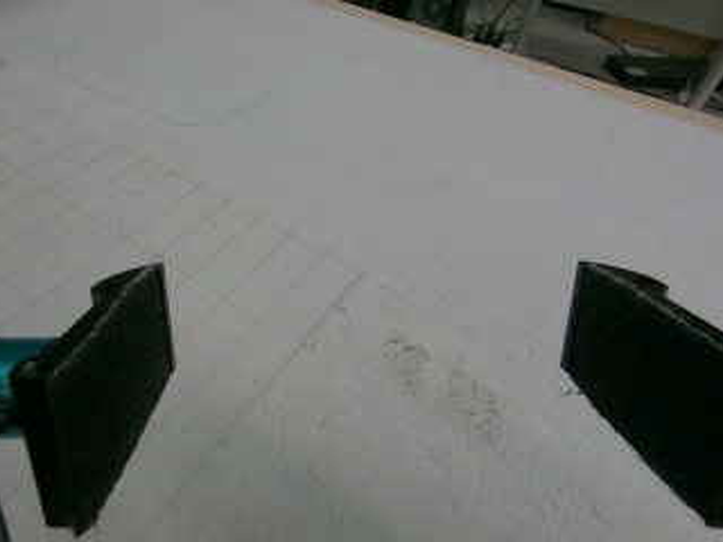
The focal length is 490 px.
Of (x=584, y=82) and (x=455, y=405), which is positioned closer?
(x=455, y=405)

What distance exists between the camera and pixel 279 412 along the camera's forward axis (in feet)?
0.553

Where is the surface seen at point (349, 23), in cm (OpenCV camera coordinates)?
(-1.1, -20.9, 41.4)

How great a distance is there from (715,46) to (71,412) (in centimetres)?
246.8

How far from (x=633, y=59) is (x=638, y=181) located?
2.110 meters

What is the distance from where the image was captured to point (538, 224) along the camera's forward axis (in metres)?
0.258

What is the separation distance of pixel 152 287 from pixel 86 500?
3.9 centimetres

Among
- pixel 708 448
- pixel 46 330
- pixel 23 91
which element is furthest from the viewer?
pixel 23 91

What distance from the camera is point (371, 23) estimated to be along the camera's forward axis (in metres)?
0.420

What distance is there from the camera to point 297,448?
16.1cm

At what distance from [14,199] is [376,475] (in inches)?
8.19

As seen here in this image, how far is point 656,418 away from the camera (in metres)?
0.081

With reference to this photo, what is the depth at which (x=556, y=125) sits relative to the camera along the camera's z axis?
1.089 ft

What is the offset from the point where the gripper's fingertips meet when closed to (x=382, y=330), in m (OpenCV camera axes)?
(0.010, 0.018, 0.086)

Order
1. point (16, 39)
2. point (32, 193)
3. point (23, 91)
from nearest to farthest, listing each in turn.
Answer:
point (32, 193), point (23, 91), point (16, 39)

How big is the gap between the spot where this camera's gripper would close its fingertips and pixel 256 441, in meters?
0.077

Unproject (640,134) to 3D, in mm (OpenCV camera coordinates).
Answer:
(181, -89, 337)

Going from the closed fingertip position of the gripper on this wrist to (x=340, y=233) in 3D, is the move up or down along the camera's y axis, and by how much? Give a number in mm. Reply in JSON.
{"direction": "up", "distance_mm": 24}

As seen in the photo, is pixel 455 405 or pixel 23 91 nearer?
pixel 455 405

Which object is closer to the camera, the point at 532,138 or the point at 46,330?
the point at 46,330

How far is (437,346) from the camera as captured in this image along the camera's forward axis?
0.197 m

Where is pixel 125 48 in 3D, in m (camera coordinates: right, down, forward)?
(-0.171, -0.161, 0.338)

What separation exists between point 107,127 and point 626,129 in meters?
0.328

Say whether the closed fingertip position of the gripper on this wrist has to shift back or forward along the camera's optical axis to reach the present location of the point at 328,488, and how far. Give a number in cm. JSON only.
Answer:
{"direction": "forward", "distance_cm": 4.1}

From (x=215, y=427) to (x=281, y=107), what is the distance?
21.4cm

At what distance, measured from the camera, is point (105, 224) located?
0.714ft

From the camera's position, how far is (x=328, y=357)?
187 millimetres
